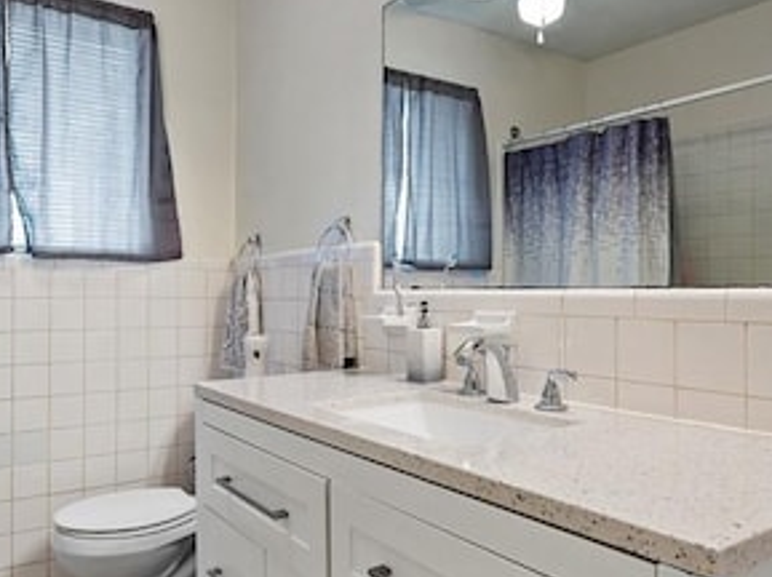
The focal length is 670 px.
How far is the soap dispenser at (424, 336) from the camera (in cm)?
158.5
